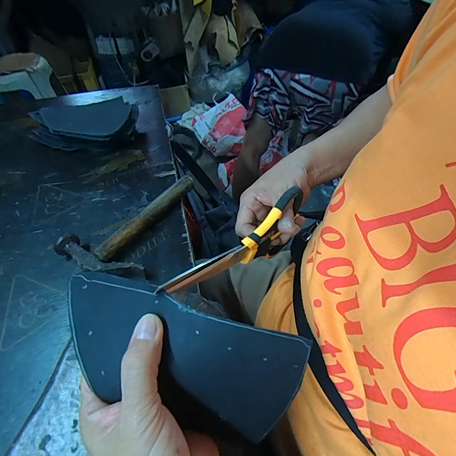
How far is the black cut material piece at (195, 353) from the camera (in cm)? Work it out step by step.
Edge pixels: (67, 301), (303, 378)
True size ≈ 16.4 cm
Size in pixels = √((303 - 67)² + (378 - 301)²) = 248 px
Focal length ≈ 280 px
Distance from the camera = focal length · true size / size in pixels = 280 · 16.4 / 248 = 18.5 cm
